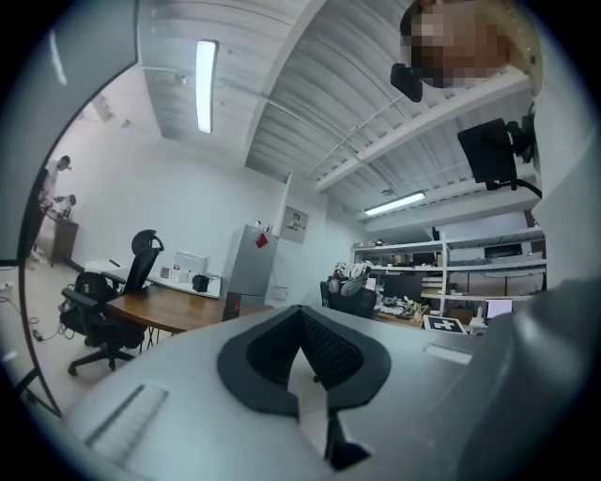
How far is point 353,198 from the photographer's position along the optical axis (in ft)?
10.797

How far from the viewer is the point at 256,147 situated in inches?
87.30

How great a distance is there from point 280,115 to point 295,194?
54.93 inches

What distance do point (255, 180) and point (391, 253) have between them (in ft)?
11.160

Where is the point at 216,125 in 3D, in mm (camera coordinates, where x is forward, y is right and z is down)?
(1671, -1328, -1783)

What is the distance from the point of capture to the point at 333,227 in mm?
3279

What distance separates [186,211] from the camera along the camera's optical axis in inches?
71.21

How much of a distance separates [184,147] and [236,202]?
1423 mm

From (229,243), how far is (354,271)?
186.7 centimetres

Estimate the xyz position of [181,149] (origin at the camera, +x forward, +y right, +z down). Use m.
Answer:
(1.779, -2.072, -1.548)

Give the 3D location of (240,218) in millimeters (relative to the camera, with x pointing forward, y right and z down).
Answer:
(2254, -1010, -344)

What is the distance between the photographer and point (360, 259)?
11.696ft

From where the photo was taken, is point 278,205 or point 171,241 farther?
point 278,205

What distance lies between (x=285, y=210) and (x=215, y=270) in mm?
1519

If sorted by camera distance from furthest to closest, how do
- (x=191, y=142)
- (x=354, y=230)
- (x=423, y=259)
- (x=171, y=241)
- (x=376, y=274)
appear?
(x=354, y=230) → (x=376, y=274) → (x=423, y=259) → (x=191, y=142) → (x=171, y=241)

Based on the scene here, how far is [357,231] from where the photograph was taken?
12.376ft

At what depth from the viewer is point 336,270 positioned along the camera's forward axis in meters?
1.257

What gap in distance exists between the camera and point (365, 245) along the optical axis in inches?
127.24

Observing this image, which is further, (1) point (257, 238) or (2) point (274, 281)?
(2) point (274, 281)

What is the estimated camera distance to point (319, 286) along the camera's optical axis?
2.736m

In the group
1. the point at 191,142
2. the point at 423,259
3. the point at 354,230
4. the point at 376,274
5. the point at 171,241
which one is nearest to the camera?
the point at 171,241

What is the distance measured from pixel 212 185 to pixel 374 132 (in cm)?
258.9

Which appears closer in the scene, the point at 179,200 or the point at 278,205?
the point at 179,200
